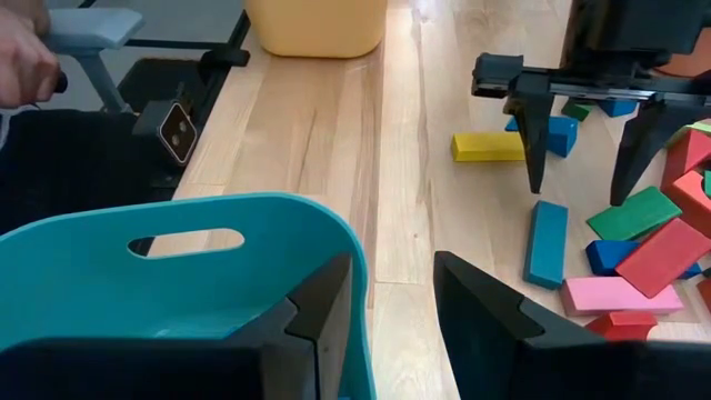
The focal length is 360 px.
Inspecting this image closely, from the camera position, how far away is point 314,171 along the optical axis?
0.34 m

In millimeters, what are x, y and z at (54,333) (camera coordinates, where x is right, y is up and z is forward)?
(-165, -72, 193)

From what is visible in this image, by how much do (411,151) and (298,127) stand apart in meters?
0.12

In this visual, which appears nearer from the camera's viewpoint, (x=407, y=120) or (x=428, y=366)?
(x=428, y=366)

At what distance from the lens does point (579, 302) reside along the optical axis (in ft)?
0.82

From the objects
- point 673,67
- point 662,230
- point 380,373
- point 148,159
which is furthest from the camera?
point 673,67

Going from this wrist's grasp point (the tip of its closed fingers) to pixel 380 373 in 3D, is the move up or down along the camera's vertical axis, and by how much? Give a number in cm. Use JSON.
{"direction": "down", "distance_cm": 9.7}

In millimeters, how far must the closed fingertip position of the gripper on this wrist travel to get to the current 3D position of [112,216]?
144

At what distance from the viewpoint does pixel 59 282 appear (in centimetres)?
18.5

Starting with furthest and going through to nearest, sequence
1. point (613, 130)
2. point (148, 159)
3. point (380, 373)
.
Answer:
point (613, 130) > point (148, 159) > point (380, 373)

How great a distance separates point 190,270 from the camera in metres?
0.21

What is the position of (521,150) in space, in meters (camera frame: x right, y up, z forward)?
(0.153, 0.048, 0.334)

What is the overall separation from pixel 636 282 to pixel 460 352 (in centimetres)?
24.8

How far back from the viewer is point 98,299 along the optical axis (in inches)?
8.07

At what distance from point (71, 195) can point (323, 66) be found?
0.30 meters

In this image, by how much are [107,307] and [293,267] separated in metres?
0.12

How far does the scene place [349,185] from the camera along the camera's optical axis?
0.33 m

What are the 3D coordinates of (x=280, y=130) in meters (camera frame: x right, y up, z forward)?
(-0.080, 0.074, 0.372)

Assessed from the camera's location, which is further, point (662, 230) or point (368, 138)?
point (368, 138)

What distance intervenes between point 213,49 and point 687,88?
18.73 inches

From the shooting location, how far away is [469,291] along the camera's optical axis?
76 millimetres

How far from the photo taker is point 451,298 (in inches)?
3.39

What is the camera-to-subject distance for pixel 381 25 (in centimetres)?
42.5

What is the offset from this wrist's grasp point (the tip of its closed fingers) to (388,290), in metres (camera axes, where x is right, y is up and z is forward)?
(0.013, -0.049, 0.163)

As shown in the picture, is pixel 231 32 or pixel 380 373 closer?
pixel 380 373

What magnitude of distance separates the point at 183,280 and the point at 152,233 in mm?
47

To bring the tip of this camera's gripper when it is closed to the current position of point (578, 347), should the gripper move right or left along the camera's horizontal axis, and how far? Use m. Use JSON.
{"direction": "right", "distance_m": 0.017}
